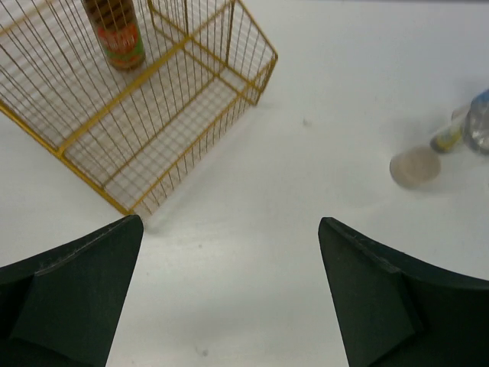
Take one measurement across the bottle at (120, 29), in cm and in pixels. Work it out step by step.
True span ≈ 4.9 cm
Edge pixels: (98, 38), (136, 24)
Span in the image = √((136 - 98)² + (38 - 24)²) = 40 px
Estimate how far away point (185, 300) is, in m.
0.377
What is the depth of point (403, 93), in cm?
51.8
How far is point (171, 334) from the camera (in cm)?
36.4
